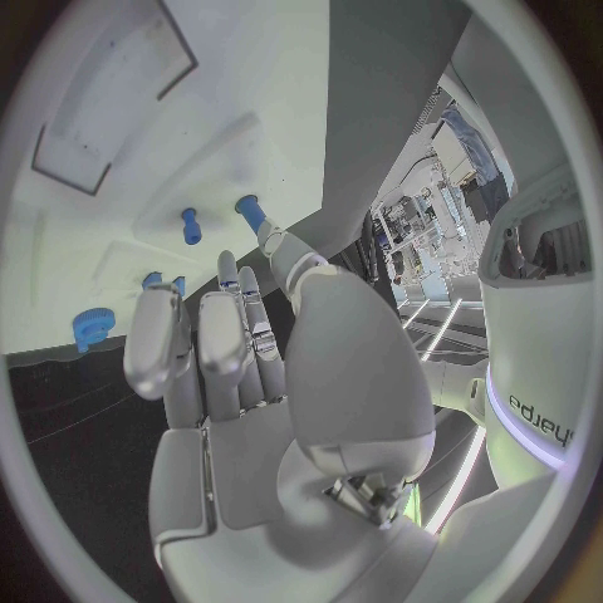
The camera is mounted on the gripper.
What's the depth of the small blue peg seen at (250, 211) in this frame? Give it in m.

approximately 0.128 m

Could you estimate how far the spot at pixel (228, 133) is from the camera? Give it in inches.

approximately 3.0 in

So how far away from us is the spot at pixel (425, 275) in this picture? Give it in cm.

approximately 326.2 cm

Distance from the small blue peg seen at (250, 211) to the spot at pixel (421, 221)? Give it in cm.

approximately 391.9 cm

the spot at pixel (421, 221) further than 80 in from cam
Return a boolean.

true

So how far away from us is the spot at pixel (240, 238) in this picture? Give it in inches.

approximately 7.6 in

